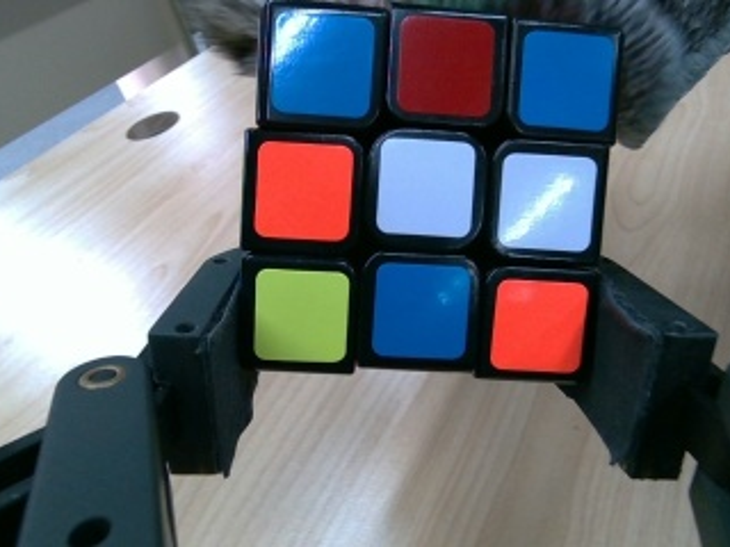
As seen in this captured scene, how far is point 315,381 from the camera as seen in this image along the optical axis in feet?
0.678

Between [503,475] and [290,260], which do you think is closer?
[290,260]

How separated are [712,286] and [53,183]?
442 mm

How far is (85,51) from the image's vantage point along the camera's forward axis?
146.6cm

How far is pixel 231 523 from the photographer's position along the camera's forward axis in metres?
0.171

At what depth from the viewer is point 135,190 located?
0.356m

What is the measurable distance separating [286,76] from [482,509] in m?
0.143

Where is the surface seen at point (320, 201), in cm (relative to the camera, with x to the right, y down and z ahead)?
(-0.7, -1.2, 8.2)

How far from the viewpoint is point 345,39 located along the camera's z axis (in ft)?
0.261

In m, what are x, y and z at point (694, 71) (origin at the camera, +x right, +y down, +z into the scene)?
(0.073, -0.045, 0.111)

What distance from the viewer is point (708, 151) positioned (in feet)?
0.872

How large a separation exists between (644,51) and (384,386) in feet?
0.462

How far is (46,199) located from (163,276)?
0.173m

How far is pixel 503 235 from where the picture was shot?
8.4 cm

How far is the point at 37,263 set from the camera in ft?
1.024

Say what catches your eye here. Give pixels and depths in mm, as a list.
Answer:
- colour cube (425,190): 83 mm

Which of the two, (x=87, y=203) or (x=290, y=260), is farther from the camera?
(x=87, y=203)

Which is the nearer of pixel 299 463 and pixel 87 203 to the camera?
pixel 299 463
